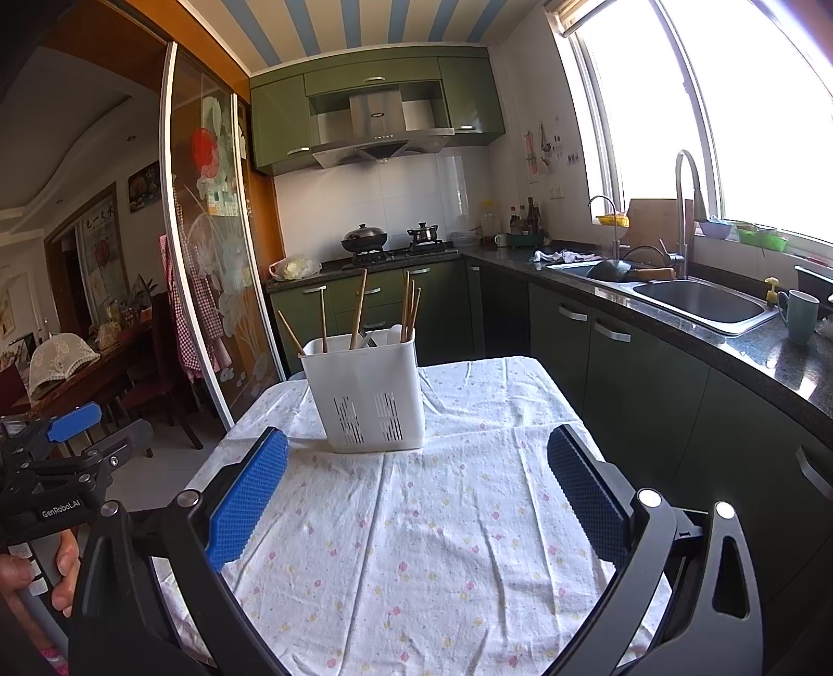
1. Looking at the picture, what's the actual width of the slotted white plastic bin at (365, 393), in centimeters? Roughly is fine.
Somewhere near 14 centimeters.
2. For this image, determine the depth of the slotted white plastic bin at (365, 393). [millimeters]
397 millimeters from the camera.
